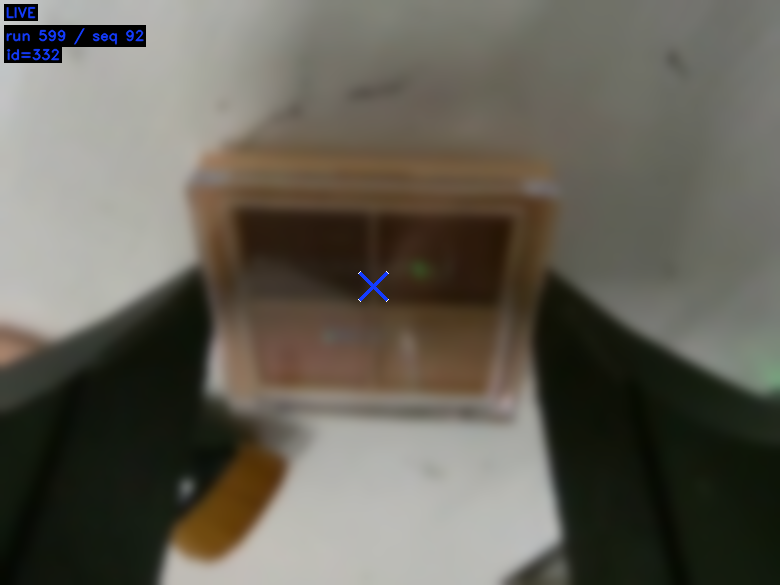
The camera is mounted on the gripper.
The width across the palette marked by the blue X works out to 2.6 inches.
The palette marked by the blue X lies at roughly 5.4 inches from the camera.
